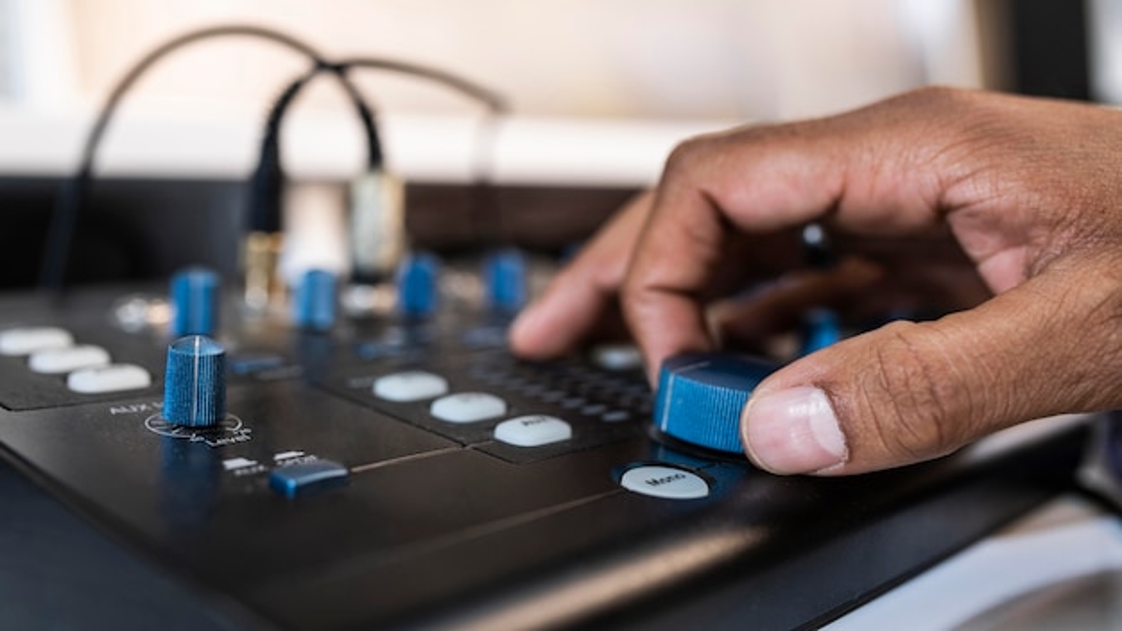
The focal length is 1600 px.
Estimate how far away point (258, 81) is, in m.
0.57
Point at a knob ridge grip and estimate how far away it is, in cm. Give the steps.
Pixel: (707, 397)
Edges: (658, 427), (768, 361)
Span in the image = √((768 - 658)² + (427 - 361)²) = 128 px
Physical span ≈ 2.7 cm
Distance = focal length × physical span / span in the image = 1600 × 2.7 / 128 = 33.8 cm
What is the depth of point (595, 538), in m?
0.29
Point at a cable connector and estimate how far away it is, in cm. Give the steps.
Pixel: (377, 226)
Edges: (373, 284), (379, 169)
Span in the image = √((379 - 373)² + (284 - 169)²) = 115 px
Physical span ≈ 3.4 cm
Distance = focal length × physical span / span in the image = 1600 × 3.4 / 115 = 47.3 cm
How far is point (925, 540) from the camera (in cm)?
33.6
